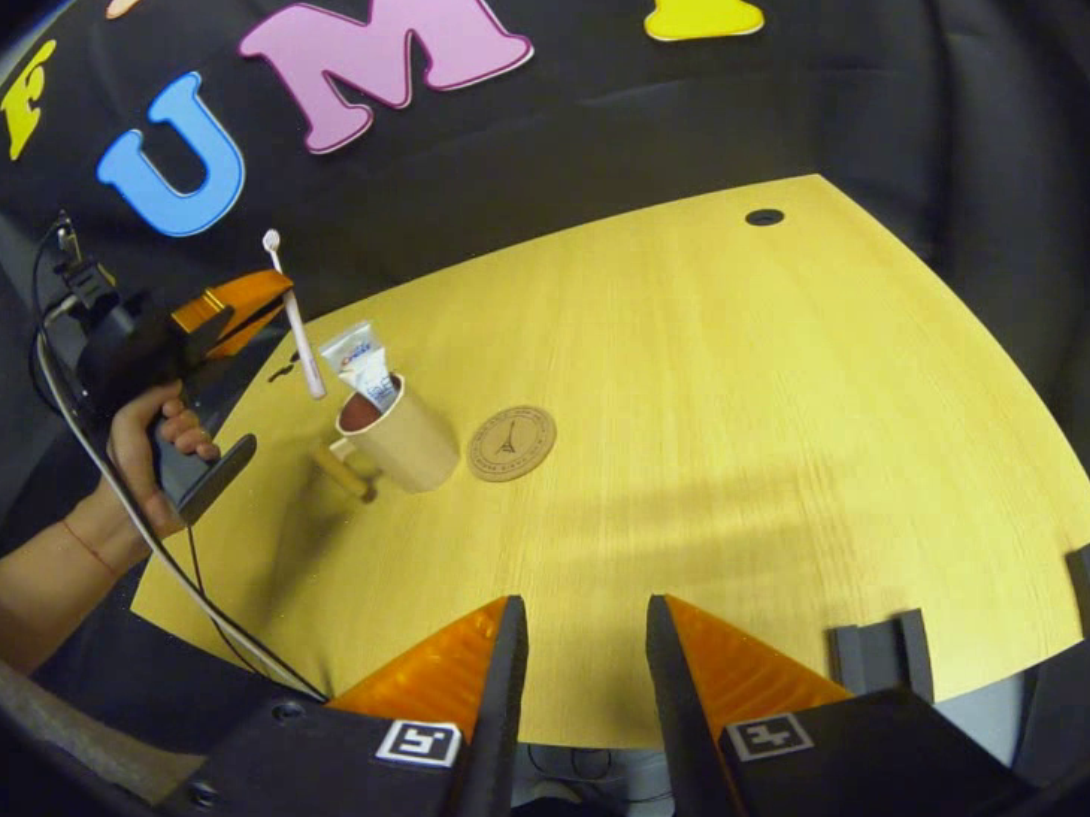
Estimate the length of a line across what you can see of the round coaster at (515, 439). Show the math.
Real size ≈ 8.8 cm
Opposite edges: (470, 468), (551, 419)
Size in the image = √((551 − 470)² + (468 − 419)²) = 95 px
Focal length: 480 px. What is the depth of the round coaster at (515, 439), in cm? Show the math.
Distance = focal length × real size / size in the image = 480 × 8.8 / 95 = 44.5 cm
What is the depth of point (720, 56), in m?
0.453
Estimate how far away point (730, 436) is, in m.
0.337
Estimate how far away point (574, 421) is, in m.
0.416
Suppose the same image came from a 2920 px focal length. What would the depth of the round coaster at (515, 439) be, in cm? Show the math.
Distance = focal length × real size / size in the image = 2920 × 8.8 / 95 = 270.5 cm
